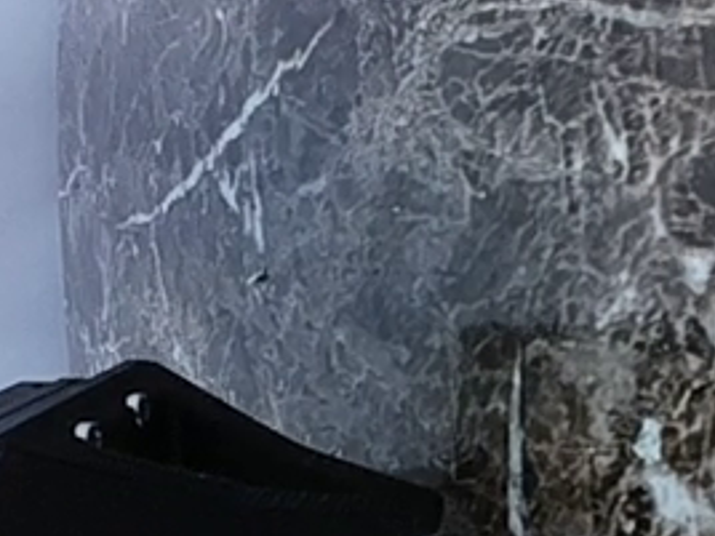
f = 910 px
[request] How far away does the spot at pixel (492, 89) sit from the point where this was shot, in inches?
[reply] The camera is 5.7 in from the spot at pixel (492, 89).
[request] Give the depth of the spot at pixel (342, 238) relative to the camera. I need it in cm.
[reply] Around 20.0 cm.
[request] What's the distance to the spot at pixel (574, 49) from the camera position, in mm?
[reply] Close to 124 mm.
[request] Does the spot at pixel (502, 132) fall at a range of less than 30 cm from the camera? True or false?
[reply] true
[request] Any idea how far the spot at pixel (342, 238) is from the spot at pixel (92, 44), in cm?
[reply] Straight line: 37.9 cm.
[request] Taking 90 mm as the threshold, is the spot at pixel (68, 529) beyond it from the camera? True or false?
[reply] true
